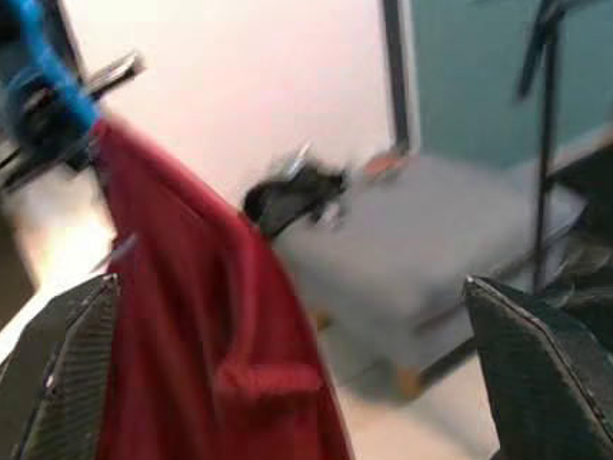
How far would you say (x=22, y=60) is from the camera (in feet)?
1.039

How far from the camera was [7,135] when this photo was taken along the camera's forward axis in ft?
1.082

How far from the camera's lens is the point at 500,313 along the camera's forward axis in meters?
0.103

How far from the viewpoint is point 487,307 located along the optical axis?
0.350ft

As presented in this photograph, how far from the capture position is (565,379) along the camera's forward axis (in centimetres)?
8.3

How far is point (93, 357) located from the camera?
0.088 m

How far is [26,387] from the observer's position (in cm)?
7.4

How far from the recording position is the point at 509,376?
3.75 inches

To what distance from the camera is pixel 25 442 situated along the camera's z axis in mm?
68
